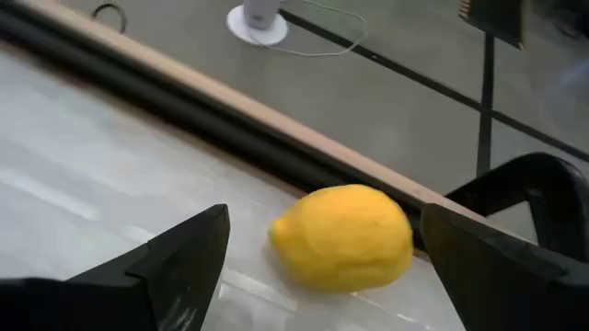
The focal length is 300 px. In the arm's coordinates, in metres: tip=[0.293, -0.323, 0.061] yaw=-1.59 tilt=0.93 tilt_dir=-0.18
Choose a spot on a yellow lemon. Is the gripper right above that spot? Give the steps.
Yellow lemon: at (342, 236)
Spot straight below the gripper: (309, 242)
Offset right in the image ≈ 0.015 m
Offset up in the image ≈ 0.002 m
Image right, in the arm's axes = (cos(yaw), sin(yaw)) = (cos(-1.59), sin(-1.59)) = (-0.019, -1.000)
Image up, in the arm's axes = (-sin(yaw), cos(yaw)) = (1.000, -0.019)
Move = offset right × image right + offset up × image up = 0.015 × (-0.019, -1.000) + 0.002 × (1.000, -0.019) = (0.002, -0.015) m
New position = tip + move = (0.293, -0.323) + (0.002, -0.015) = (0.295, -0.338) m
Distance to move = √(0.002² + (-0.015)²) = 0.015 m
Lined up (within 0.02 m)? 0.015 < 0.02, so yes
